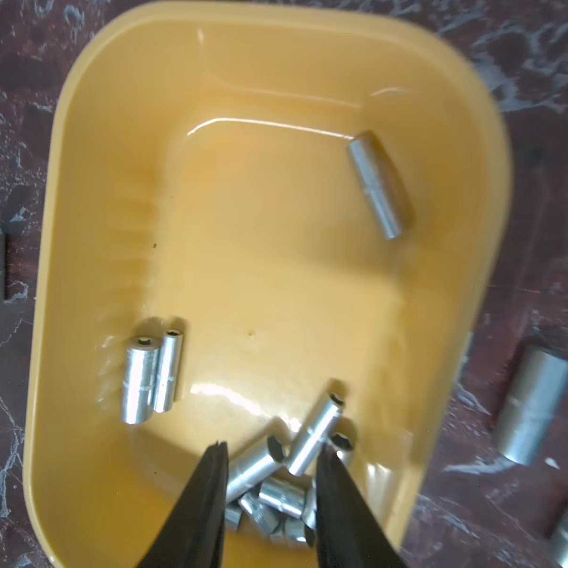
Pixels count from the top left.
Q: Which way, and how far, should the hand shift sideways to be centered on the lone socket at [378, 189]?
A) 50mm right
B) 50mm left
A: A
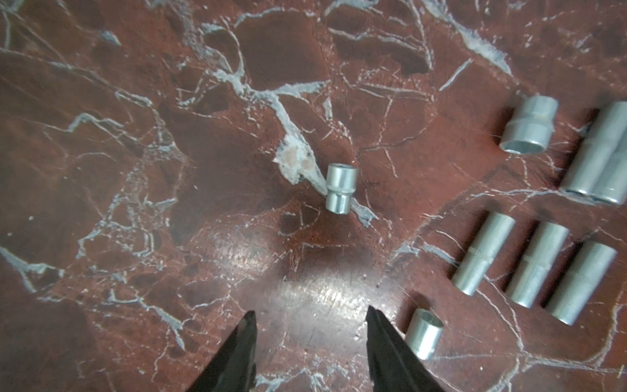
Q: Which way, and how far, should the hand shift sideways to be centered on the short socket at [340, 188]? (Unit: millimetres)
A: 14mm right
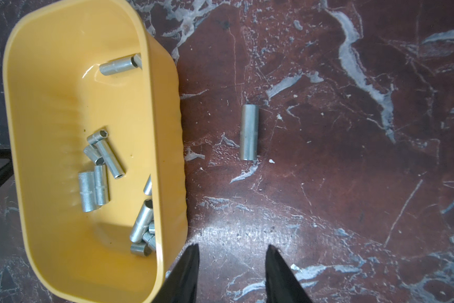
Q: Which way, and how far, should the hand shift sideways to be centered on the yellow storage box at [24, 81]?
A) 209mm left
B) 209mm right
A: A
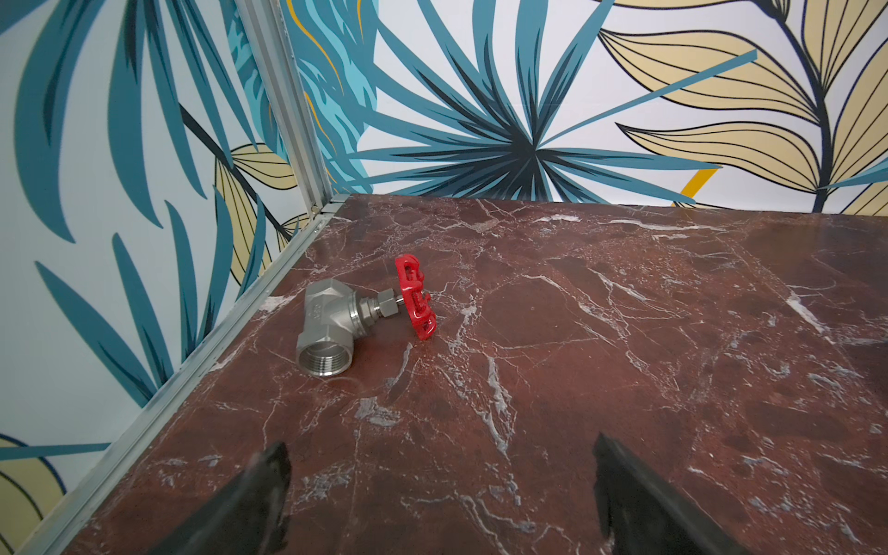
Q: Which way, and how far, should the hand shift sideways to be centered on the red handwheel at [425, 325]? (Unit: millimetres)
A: 13mm left
